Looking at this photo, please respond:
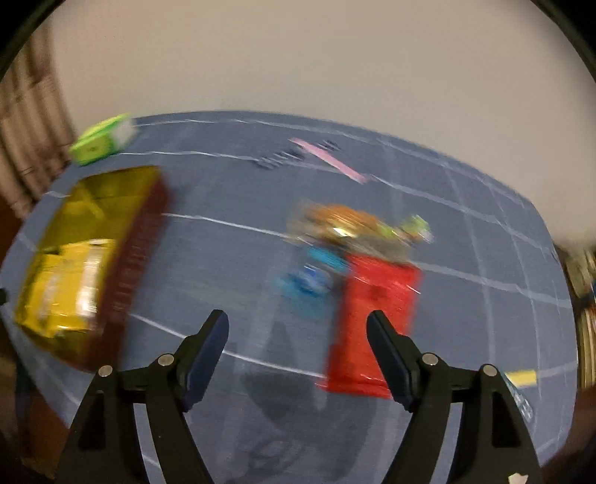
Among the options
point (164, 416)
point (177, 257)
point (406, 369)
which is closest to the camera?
point (164, 416)

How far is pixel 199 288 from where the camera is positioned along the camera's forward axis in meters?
0.201

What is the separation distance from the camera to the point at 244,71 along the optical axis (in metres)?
0.342

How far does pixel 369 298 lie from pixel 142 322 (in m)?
0.205

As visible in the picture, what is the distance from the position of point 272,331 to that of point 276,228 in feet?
0.355

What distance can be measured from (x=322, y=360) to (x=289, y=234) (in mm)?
130

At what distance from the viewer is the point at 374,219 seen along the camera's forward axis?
23.3 centimetres

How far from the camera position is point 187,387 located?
6.1 cm

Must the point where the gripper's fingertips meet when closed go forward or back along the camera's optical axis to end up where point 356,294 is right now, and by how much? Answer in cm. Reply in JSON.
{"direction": "forward", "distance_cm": 4.1}

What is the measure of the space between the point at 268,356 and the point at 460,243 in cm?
27.1

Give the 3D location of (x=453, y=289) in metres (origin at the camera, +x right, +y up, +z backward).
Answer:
(0.178, -0.041, -0.214)

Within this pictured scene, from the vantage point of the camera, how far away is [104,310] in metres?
0.134

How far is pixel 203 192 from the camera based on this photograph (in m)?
0.269

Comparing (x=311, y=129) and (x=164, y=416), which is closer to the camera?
(x=164, y=416)

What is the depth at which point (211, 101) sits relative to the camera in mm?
402

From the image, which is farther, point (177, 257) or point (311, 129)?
point (311, 129)

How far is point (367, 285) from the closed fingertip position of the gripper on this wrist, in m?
0.070

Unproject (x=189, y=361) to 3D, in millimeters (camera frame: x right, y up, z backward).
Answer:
(-38, -39, -69)

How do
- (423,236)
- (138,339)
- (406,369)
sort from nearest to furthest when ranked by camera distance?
(406,369) < (138,339) < (423,236)

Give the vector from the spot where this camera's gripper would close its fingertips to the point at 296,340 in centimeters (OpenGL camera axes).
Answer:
(-0.1, -3.6, -5.2)

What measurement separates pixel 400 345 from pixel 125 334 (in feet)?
0.727

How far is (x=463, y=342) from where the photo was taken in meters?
0.179

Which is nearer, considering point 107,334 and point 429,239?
point 107,334

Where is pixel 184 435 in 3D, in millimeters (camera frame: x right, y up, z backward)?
(-29, -47, -40)

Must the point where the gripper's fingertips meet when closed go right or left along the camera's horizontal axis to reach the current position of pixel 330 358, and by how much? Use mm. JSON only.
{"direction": "right", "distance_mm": 27}

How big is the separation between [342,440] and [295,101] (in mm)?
510

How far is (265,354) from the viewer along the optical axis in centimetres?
17.3
